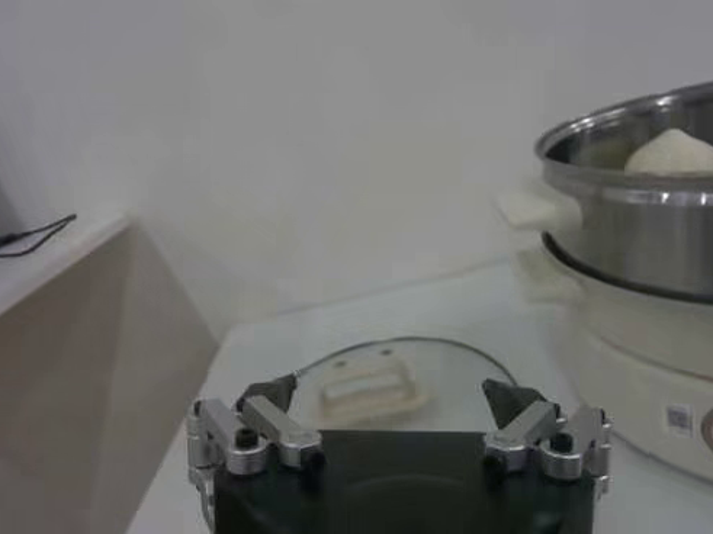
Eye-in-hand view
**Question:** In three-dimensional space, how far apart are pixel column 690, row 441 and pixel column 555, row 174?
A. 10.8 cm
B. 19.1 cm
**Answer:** B

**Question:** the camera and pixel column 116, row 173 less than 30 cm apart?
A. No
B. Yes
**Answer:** A

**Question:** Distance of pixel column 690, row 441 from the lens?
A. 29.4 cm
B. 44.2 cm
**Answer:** A

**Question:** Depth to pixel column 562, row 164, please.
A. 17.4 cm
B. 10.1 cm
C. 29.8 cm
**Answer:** C

